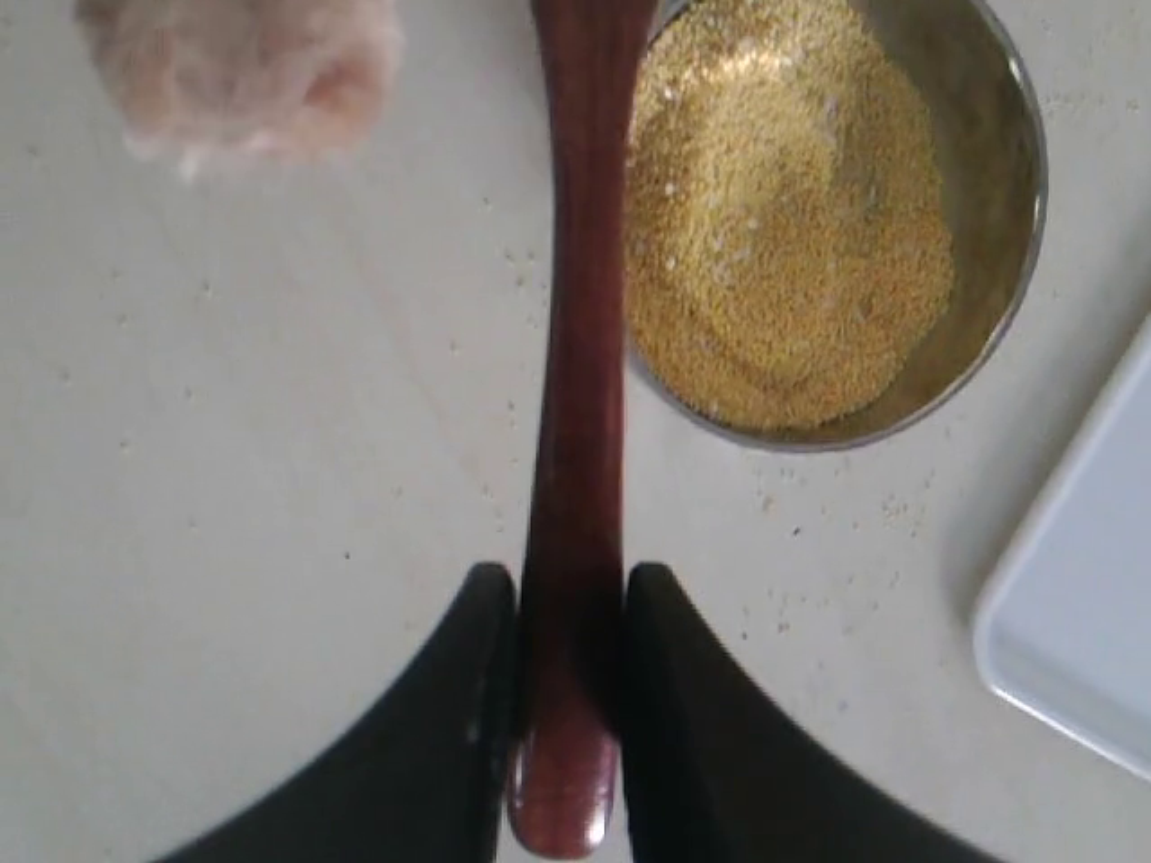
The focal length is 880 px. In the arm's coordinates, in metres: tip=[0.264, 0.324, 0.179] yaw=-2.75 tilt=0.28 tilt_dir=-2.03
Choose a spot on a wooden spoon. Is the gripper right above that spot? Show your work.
Wooden spoon: at (594, 40)
Going straight down, the gripper lands at: (567, 627)
Gap right in the picture: about 0.002 m
Gap up in the picture: about 0.075 m
Picture right, in the arm's axes = (cos(yaw), sin(yaw)) = (cos(-2.75), sin(-2.75)) = (-0.924, -0.382)
Picture up, in the arm's axes = (-sin(yaw), cos(yaw)) = (0.382, -0.924)
Move = gap right * picture right + gap up * picture up = 0.002 * (-0.924, -0.382) + 0.075 * (0.382, -0.924) = (0.027, -0.070) m
Target = tip + move = (0.264, 0.324) + (0.027, -0.070) = (0.291, 0.254) m
Distance to move = sqrt(0.027^2 + (-0.070)^2) = 0.075 m
Lined up (within 0.02 m)? 0.075 >= 0.02, so no
